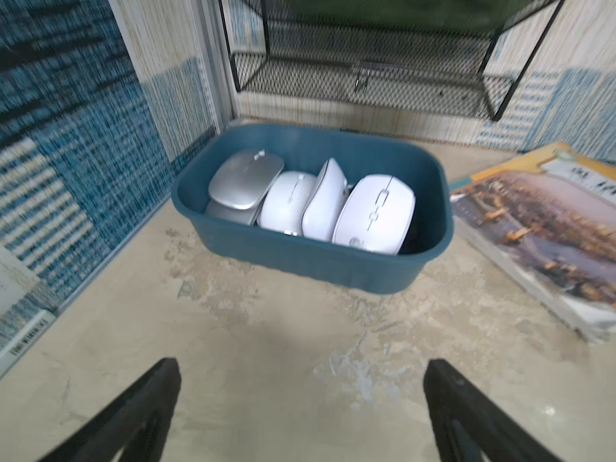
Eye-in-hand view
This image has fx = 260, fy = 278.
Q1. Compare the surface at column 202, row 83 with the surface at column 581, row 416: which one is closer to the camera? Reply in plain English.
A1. When the surface at column 202, row 83 and the surface at column 581, row 416 are compared by distance to the camera, the closer is the surface at column 581, row 416.

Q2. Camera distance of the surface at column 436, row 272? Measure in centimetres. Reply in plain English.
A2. Seen from the camera, the surface at column 436, row 272 lies at a depth of 24.6 centimetres.

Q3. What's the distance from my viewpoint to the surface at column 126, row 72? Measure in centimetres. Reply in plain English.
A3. Along the camera's viewing axis, the surface at column 126, row 72 is 30.0 centimetres out.

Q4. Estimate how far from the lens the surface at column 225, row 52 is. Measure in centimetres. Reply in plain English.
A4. The distance between the lens and the surface at column 225, row 52 is 42.3 centimetres.

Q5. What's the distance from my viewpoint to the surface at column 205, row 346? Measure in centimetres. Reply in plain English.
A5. The depth of the surface at column 205, row 346 is 20.1 centimetres.

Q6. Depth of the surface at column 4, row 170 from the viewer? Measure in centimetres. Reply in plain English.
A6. The distance between the camera and the surface at column 4, row 170 comes out to 21.4 centimetres.

